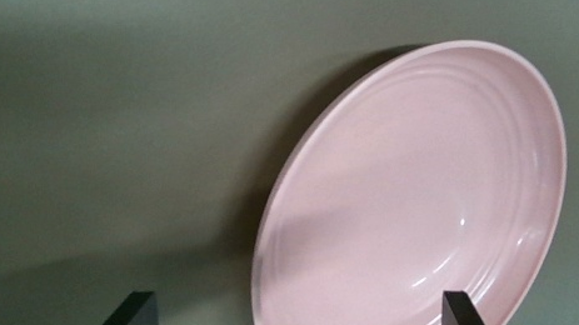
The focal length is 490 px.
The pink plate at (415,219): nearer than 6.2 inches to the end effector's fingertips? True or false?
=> true
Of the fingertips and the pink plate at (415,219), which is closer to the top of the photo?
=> the pink plate at (415,219)
